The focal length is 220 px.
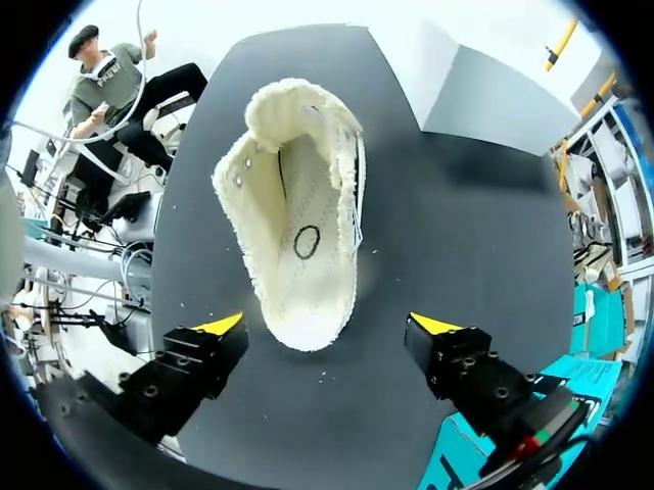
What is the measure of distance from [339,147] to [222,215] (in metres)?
0.164

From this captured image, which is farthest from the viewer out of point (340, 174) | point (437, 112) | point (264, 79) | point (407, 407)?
point (264, 79)

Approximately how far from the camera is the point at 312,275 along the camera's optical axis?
191 mm

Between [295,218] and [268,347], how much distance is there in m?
0.130

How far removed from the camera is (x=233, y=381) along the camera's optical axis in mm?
179

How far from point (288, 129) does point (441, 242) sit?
0.603 ft

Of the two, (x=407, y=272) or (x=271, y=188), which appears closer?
(x=271, y=188)

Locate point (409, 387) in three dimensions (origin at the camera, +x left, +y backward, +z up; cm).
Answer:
(-8.3, -17.5, -14.9)

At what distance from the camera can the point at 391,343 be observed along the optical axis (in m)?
0.186

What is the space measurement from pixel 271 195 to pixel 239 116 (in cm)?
17.6

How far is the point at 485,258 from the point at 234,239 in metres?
0.281

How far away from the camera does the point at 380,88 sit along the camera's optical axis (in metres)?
0.256

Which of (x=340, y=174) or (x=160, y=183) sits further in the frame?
(x=160, y=183)

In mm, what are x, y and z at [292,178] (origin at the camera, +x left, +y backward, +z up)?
(38, -213, 67)

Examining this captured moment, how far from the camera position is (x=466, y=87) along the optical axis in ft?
0.484

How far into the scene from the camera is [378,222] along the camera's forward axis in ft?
0.696

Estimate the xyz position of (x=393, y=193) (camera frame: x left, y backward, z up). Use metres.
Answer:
(-0.069, -0.218, 0.053)

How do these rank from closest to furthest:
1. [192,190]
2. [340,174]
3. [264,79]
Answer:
[340,174] → [192,190] → [264,79]

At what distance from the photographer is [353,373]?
0.181 metres

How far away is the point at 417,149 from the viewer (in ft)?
0.755

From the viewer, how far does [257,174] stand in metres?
0.152

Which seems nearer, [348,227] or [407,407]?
[348,227]

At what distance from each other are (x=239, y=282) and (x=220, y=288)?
25 mm
